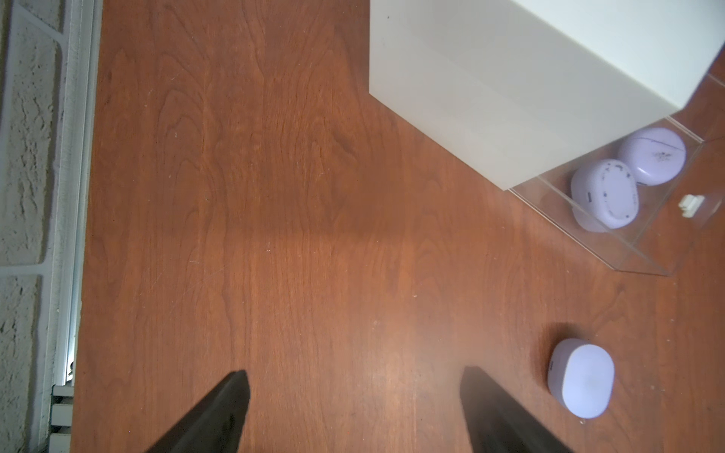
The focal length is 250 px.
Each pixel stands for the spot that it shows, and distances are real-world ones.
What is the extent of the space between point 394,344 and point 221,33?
35.7 centimetres

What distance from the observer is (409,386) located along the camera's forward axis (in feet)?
0.811

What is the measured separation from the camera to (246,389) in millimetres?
92

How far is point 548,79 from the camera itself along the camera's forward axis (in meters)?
0.133

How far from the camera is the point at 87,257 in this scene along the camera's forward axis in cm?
26.8

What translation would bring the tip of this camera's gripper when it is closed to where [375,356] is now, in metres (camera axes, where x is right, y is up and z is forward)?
(0.018, -0.065, 0.155)

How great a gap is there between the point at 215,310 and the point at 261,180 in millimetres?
132

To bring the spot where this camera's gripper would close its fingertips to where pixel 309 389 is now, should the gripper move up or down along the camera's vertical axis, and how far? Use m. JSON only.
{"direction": "down", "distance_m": 0.096}

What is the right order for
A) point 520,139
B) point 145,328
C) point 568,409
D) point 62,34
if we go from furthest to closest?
point 62,34 > point 145,328 > point 568,409 > point 520,139

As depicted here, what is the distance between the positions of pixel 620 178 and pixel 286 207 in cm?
30.6

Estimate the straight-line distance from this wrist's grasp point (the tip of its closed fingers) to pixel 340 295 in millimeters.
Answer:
160

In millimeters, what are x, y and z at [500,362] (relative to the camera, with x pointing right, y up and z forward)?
(139, -120, 246)

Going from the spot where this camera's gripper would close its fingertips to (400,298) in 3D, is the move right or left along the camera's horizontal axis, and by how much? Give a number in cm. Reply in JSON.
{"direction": "right", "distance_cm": 4.3}

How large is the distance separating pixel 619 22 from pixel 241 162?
0.284 meters

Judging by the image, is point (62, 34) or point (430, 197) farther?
point (62, 34)

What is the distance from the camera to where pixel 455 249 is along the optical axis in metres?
0.253

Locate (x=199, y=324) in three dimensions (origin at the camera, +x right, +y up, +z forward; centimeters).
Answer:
(-16.2, -9.0, 25.9)

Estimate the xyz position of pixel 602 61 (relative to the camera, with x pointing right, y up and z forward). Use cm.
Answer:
(10.9, 7.0, 11.2)

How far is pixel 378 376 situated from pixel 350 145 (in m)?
0.219

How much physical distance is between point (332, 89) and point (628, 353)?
1.244 ft

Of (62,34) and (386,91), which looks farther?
(62,34)

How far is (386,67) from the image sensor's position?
213mm

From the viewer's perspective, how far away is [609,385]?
0.720 ft

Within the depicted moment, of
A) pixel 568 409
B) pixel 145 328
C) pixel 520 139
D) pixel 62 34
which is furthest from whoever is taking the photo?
pixel 62 34

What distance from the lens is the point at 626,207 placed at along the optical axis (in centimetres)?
22.0

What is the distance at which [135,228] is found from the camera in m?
0.267
